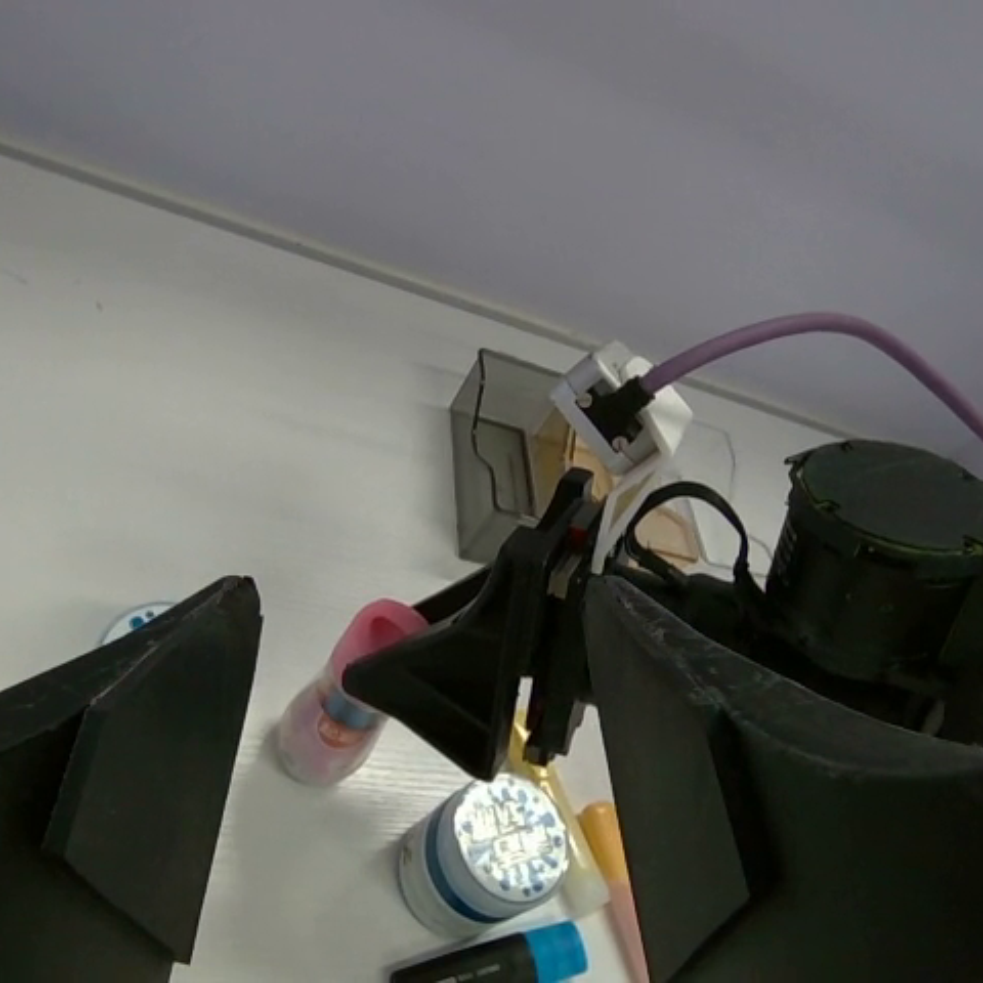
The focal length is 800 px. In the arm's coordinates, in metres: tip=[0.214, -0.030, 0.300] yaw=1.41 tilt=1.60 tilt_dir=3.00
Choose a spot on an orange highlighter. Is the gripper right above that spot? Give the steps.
Orange highlighter: at (601, 828)
Spot straight below the gripper: (170, 940)
Error right in the image ~ 0.227 m
Error up in the image ~ 0.076 m
Image right, in the arm's axes = (cos(yaw), sin(yaw)) = (cos(1.41), sin(1.41)) = (0.160, 0.987)
Image up, in the arm's axes = (-sin(yaw), cos(yaw)) = (-0.987, 0.160)
Move = error right * image right + error up * image up = 0.227 * (0.160, 0.987) + 0.076 * (-0.987, 0.160) = (-0.039, 0.236) m
Goal = tip + move = (0.214, -0.030) + (-0.039, 0.236) = (0.175, 0.206) m
Distance to move = sqrt((-0.039)**2 + 0.236**2) = 0.239 m
Lined up (within 0.02 m)? 0.239 >= 0.02, so no
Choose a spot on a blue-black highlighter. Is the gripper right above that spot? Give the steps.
Blue-black highlighter: at (547, 953)
Spot straight below the gripper: (170, 940)
Error right in the image ~ 0.186 m
Error up in the image ~ 0.008 m
Image right, in the arm's axes = (cos(yaw), sin(yaw)) = (cos(1.41), sin(1.41)) = (0.160, 0.987)
Image up, in the arm's axes = (-sin(yaw), cos(yaw)) = (-0.987, 0.160)
Move = error right * image right + error up * image up = 0.186 * (0.160, 0.987) + 0.008 * (-0.987, 0.160) = (0.022, 0.185) m
Goal = tip + move = (0.214, -0.030) + (0.022, 0.185) = (0.236, 0.155) m
Distance to move = sqrt(0.022**2 + 0.185**2) = 0.186 m
Lined up (within 0.02 m)? 0.186 >= 0.02, so no
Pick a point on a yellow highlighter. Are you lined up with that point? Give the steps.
Yellow highlighter: at (582, 885)
Spot straight below the gripper: (170, 940)
Error right in the image ~ 0.215 m
Error up in the image ~ 0.045 m
Image right, in the arm's axes = (cos(yaw), sin(yaw)) = (cos(1.41), sin(1.41)) = (0.160, 0.987)
Image up, in the arm's axes = (-sin(yaw), cos(yaw)) = (-0.987, 0.160)
Move = error right * image right + error up * image up = 0.215 * (0.160, 0.987) + 0.045 * (-0.987, 0.160) = (-0.010, 0.219) m
Goal = tip + move = (0.214, -0.030) + (-0.010, 0.219) = (0.204, 0.189) m
Distance to move = sqrt((-0.010)**2 + 0.219**2) = 0.219 m
Lined up (within 0.02 m)? 0.219 >= 0.02, so no
